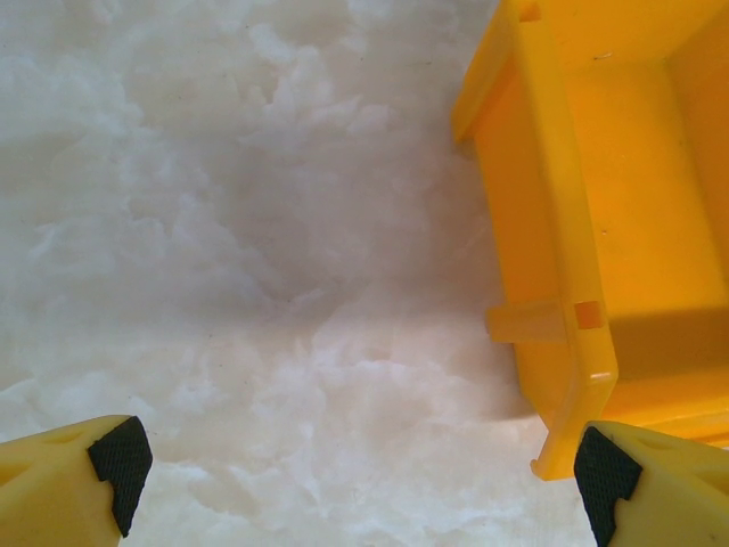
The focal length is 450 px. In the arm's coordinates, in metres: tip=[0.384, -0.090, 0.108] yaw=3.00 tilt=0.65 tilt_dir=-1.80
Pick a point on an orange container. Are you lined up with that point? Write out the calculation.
Orange container: pixel (594, 103)
Spot straight below the gripper: (345, 402)
Gap right in the image: about 0.115 m
Gap up in the image: about 0.136 m
Image right, in the arm's axes = (cos(yaw), sin(yaw)) = (cos(3.00), sin(3.00)) = (-0.990, 0.141)
Image up, in the arm's axes = (-sin(yaw), cos(yaw)) = (-0.141, -0.990)
Move = gap right * image right + gap up * image up = 0.115 * (-0.990, 0.141) + 0.136 * (-0.141, -0.990) = (-0.133, -0.118) m
New position = tip + move = (0.384, -0.090) + (-0.133, -0.118) = (0.251, -0.208) m
Distance to move = sqrt((-0.133)^2 + (-0.118)^2) = 0.178 m
Lined up (within 0.02 m)? 0.178 >= 0.02, so no
